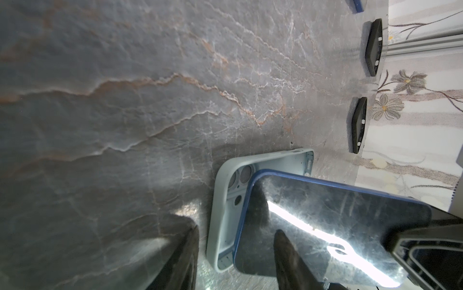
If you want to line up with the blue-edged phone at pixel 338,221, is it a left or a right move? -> Right.
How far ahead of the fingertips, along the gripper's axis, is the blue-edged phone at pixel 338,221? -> Around 19 millimetres.
